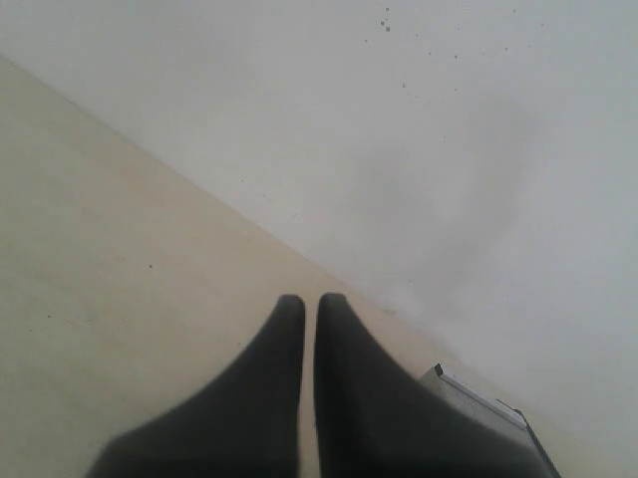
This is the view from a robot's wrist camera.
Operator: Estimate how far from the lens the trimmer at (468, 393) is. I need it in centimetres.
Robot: 64.2cm
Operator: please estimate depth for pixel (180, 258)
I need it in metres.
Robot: 0.515m
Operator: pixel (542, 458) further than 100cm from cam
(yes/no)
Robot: no
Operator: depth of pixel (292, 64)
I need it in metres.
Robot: 0.579m
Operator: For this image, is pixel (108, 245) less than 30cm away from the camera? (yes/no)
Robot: no
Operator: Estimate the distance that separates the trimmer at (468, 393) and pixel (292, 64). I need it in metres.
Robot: 0.472m
